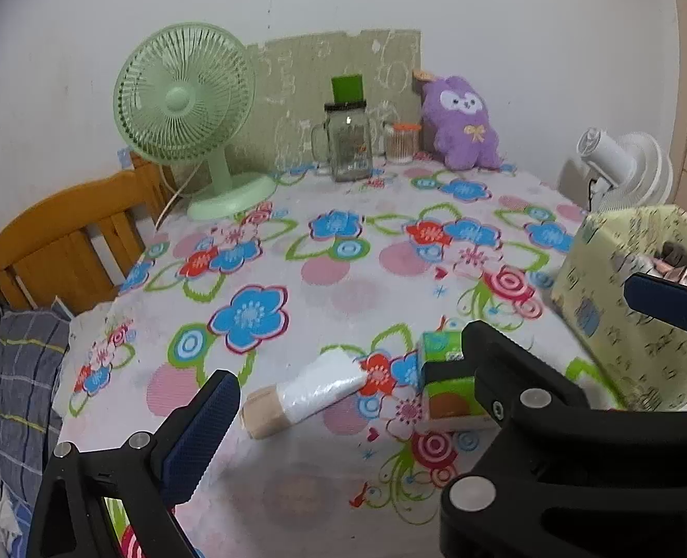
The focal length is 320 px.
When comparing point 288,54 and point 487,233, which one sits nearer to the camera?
point 487,233

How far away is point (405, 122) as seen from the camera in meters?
0.630

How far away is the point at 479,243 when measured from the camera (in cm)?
35.2

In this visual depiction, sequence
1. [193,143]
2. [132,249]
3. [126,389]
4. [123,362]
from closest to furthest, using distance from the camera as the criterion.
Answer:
[126,389] < [123,362] < [193,143] < [132,249]

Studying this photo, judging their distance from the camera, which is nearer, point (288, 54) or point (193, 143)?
point (193, 143)

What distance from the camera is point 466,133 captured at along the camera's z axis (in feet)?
1.710

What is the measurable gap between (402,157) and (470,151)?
0.456 feet

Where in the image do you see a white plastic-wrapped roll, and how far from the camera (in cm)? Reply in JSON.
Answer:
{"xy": [304, 394], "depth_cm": 20.6}

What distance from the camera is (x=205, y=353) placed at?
0.892ft

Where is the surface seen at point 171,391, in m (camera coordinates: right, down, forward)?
(-0.152, 0.097, 0.239)

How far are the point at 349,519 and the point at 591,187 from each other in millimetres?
859

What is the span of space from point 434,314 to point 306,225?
0.234m

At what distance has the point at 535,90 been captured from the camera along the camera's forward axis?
592mm

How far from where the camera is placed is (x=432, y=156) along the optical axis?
2.073ft

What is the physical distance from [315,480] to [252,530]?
56 mm

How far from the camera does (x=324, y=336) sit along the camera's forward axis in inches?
10.72

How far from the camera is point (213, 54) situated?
0.325 metres

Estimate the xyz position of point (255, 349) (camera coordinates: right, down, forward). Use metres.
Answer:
(-0.077, 0.061, 0.269)
